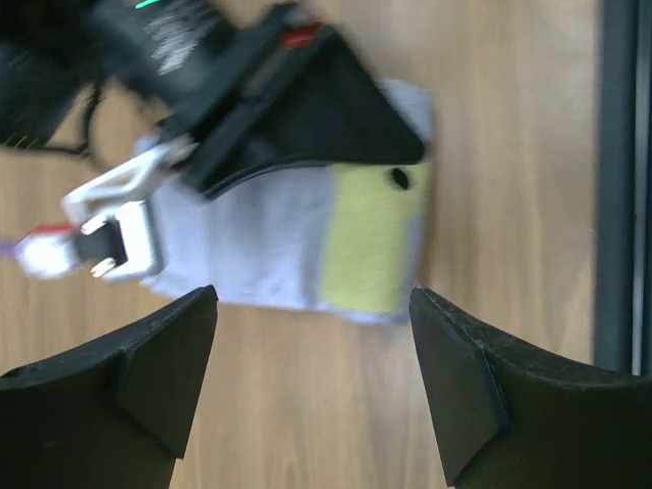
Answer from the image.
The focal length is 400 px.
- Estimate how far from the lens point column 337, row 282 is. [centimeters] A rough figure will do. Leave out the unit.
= 22
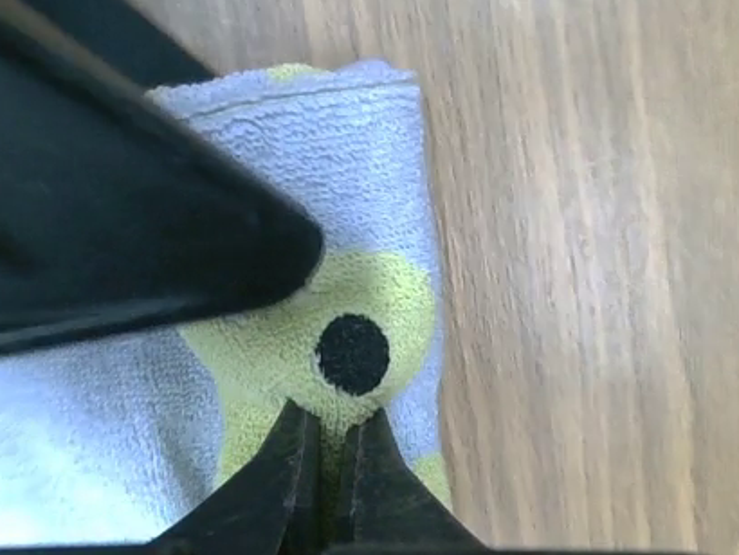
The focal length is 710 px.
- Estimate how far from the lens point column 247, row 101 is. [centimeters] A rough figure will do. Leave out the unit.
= 14
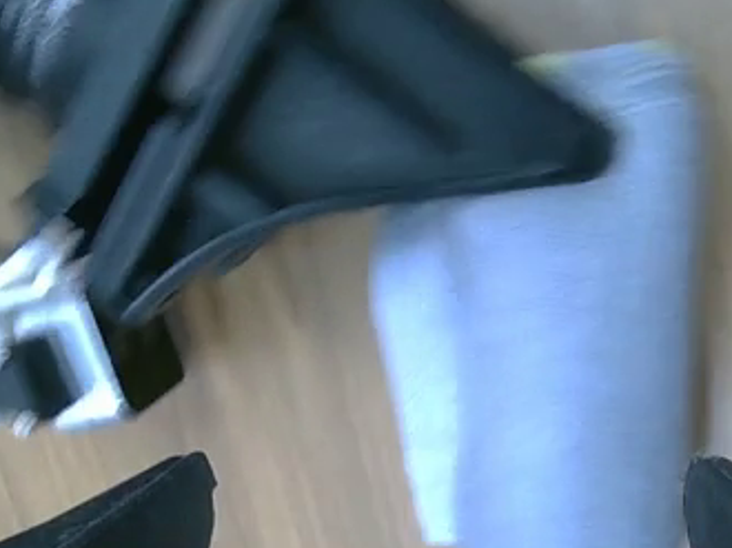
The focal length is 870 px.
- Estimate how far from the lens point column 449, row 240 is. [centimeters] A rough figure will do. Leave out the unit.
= 22
